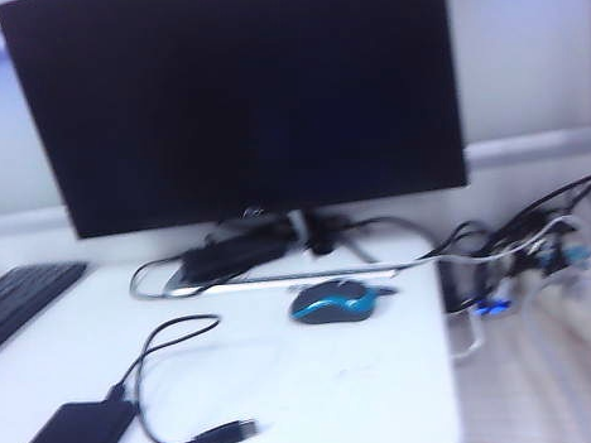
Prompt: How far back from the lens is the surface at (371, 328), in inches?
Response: Roughly 23.4 inches

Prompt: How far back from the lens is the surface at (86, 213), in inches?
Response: Roughly 32.5 inches

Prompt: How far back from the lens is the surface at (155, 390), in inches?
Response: Roughly 22.2 inches

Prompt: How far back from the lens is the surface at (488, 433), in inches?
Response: Roughly 19.8 inches

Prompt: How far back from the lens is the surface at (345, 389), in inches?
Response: Roughly 20.0 inches

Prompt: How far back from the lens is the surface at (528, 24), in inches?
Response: Roughly 29.0 inches

